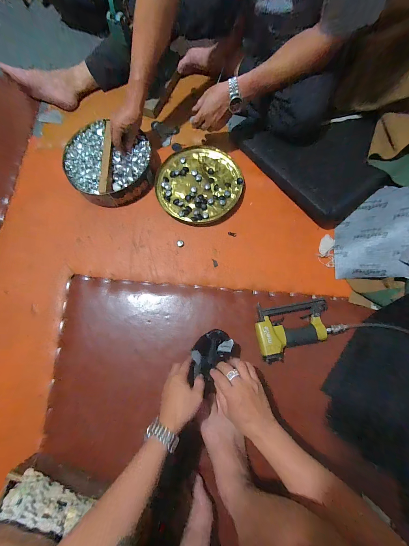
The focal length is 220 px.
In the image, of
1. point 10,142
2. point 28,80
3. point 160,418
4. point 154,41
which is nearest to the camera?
point 160,418

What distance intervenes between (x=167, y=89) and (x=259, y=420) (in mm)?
989

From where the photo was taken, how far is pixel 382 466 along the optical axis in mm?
509

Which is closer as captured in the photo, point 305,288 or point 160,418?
point 160,418

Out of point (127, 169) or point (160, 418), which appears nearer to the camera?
point (160, 418)

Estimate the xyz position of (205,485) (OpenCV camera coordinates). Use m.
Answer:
(0.003, 0.467, 0.490)

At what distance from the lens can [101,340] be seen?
0.604 metres

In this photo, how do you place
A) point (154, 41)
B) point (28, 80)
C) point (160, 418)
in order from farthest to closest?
1. point (28, 80)
2. point (154, 41)
3. point (160, 418)

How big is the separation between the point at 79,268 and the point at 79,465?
483 mm

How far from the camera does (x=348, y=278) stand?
23.70 inches

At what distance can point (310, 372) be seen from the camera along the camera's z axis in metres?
0.561

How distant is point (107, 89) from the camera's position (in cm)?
76.5

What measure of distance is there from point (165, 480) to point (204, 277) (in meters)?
0.477

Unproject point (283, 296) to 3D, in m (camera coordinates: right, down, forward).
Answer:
(0.221, 0.066, 0.618)

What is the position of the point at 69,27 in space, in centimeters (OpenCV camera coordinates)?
(-51.4, -93.7, 84.8)

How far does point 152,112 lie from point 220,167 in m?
0.293

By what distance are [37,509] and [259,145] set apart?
38.96 inches

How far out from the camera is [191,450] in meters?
0.536

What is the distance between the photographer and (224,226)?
0.651 meters

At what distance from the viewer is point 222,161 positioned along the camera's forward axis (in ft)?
2.288

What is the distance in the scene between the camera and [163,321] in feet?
1.961

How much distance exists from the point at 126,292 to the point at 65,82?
72.0cm
